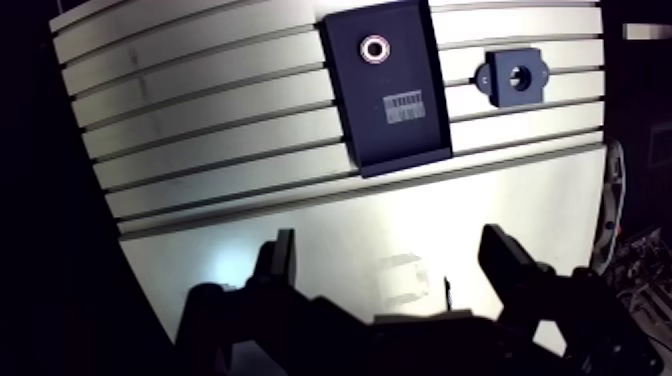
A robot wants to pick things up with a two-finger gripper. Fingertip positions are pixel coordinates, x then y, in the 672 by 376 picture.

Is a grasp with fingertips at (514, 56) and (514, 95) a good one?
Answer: No

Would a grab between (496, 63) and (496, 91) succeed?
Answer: No

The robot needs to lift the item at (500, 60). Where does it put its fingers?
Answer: [[511, 43], [517, 107]]

